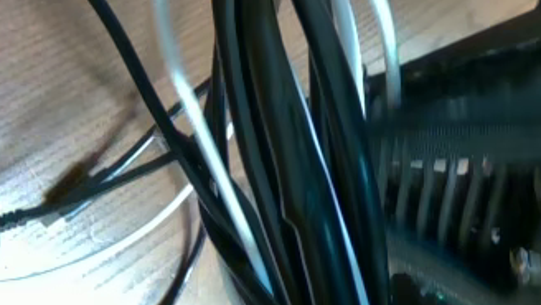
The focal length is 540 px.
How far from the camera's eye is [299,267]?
0.237 feet

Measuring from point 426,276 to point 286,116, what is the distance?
0.070 metres

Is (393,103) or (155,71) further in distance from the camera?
(155,71)

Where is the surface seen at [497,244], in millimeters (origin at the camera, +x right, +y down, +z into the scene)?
(50, 21, 113)

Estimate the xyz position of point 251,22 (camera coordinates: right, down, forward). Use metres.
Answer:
(-0.003, -0.019, 0.080)

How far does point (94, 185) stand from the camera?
25.0 cm

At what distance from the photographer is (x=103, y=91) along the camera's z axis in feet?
0.792

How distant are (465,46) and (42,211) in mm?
188

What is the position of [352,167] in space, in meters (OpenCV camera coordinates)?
(0.011, 0.002, 0.073)

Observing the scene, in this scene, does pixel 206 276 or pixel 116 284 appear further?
pixel 206 276

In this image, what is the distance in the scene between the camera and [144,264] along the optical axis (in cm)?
28.1

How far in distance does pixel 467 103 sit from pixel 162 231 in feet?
0.685

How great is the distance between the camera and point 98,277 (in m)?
0.265

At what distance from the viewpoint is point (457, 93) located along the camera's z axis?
104 mm

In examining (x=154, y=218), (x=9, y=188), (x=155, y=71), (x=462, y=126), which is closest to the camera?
(x=462, y=126)

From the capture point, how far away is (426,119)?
0.350ft

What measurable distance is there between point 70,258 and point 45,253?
0.012 metres

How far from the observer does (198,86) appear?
26.8 centimetres

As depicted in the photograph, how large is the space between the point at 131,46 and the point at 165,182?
2.79 inches

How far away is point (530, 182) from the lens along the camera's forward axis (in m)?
0.102

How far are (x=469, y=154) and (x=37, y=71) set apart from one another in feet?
0.574

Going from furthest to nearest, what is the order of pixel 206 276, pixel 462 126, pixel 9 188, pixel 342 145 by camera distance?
pixel 206 276, pixel 9 188, pixel 462 126, pixel 342 145

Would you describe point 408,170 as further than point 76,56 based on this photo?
No
